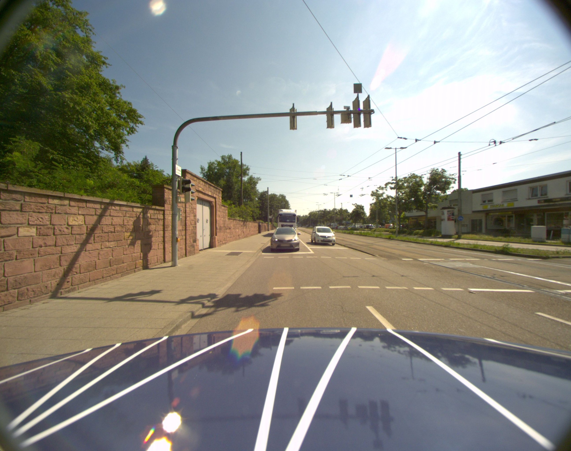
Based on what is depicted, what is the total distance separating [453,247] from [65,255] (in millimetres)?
18587

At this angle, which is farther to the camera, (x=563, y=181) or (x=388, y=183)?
(x=388, y=183)

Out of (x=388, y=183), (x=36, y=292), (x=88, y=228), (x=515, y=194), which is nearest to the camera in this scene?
(x=36, y=292)

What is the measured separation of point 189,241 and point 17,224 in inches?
232

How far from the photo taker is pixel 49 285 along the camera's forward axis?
3.95 m

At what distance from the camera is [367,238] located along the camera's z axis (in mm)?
24361

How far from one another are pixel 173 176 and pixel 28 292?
442 cm

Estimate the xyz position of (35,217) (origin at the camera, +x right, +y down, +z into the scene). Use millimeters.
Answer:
(-4682, -192, 3744)

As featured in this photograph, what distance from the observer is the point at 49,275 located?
156 inches

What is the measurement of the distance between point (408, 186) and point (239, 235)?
98.1ft

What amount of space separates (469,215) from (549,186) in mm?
12304

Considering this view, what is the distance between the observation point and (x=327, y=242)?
52.8 feet

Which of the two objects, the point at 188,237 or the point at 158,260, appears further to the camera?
the point at 188,237

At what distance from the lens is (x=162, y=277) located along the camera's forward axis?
627 centimetres

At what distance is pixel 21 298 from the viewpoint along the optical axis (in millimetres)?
3525

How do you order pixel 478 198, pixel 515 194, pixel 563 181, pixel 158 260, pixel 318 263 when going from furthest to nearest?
pixel 478 198, pixel 515 194, pixel 563 181, pixel 318 263, pixel 158 260

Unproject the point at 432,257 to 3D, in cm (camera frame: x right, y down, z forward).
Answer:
(755, 156, 1039)

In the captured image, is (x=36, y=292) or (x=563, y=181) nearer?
(x=36, y=292)

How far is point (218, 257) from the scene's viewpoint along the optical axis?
982 centimetres

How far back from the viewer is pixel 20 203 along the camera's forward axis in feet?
11.6

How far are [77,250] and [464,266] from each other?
12.5 m

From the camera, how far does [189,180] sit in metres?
9.31

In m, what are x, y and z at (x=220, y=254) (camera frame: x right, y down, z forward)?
(-3.58, 1.42, 10.88)
